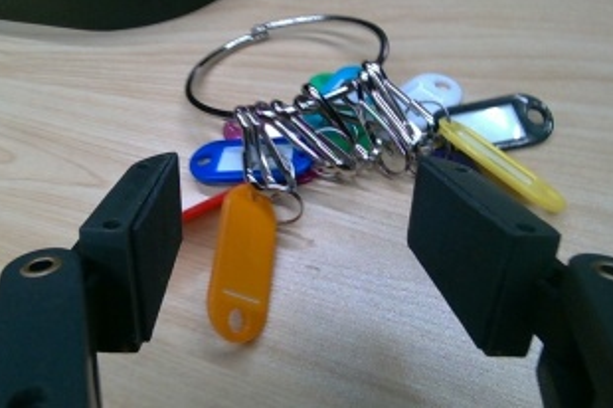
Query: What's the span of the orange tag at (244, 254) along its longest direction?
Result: Around 4.6 cm.
